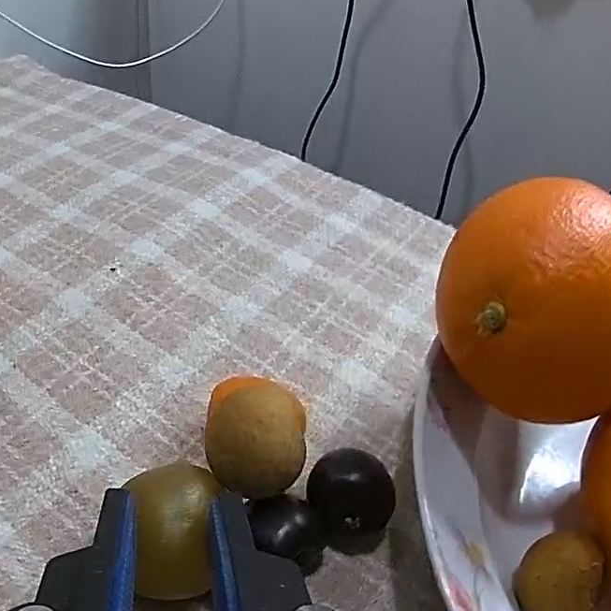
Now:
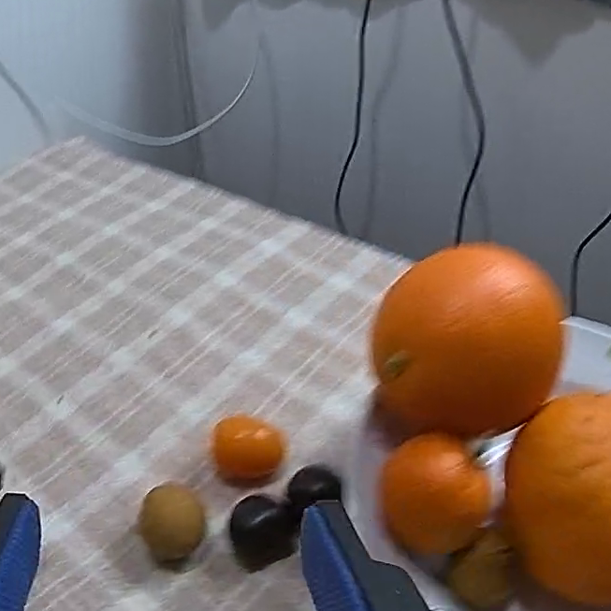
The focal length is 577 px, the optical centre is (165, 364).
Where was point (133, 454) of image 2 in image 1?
[91, 429]
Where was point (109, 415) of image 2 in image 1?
[56, 375]
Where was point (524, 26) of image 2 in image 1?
out of view
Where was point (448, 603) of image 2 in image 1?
out of view
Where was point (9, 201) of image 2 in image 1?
out of view
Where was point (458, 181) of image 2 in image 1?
[443, 135]
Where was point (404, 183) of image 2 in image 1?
[382, 133]
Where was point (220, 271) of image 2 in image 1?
[195, 200]
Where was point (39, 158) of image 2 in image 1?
out of view
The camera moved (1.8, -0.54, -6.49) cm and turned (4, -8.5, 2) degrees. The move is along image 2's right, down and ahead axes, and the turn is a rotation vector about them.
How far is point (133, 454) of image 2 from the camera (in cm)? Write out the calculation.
In image 1: (91, 429)
Lens distortion: small
With the camera's turn undone = (91, 429) rotated by (-4, 8.5, -2) degrees = (180, 471)
Parallax in x = 180 - 133 = 47 px
Pixels from centre = 180 - 165 = 15 px
Depth = (focal length * move right - pixels from centre * move ahead) / parallax = (577 * 1.8 - 15 * (-6.49)) / 47 = (1038.6 - (-97.35)) / 47 = 1135.95 / 47 = 24.2 cm
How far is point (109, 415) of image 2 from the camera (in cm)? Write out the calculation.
In image 1: (56, 375)
Lens distortion: small
With the camera's turn undone = (56, 375) rotated by (-4, 8.5, -2) degrees = (144, 417)
Parallax in x = 144 - 109 = 35 px
Pixels from centre = 144 - 165 = -21 px
Depth = (focal length * move right - pixels from centre * move ahead) / parallax = (577 * 1.8 - (-21) * (-6.49)) / 35 = (1038.6 - 136.29) / 35 = 902.31 / 35 = 25.8 cm
